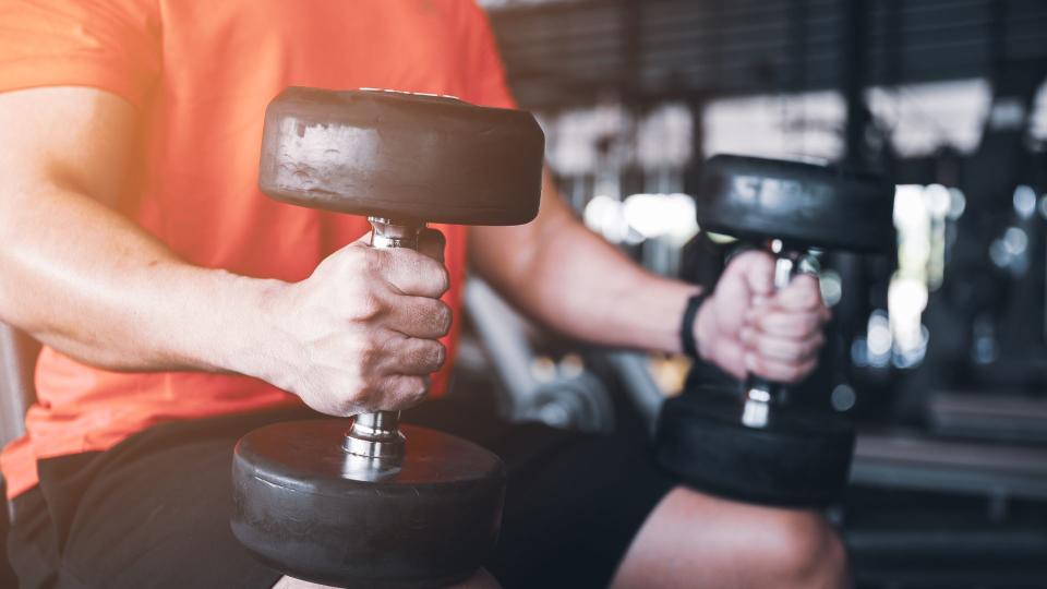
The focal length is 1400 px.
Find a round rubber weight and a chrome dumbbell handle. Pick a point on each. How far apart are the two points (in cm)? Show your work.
Round rubber weight: at (402, 157), depth ≈ 72.5 cm
Chrome dumbbell handle: at (382, 422), depth ≈ 79.3 cm
Difference in the image plane ≈ 14.4 cm
Depth difference = 79.3 − 72.5 = 6.8 cm
Total distance = √(difference in the image plane² + depth difference²) = √(14.4² + 6.8²) = 15.9 cm
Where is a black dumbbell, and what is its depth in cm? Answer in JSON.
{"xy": [760, 410], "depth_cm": 105.1}
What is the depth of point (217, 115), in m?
0.937
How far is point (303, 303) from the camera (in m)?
0.752
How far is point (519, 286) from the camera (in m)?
1.226
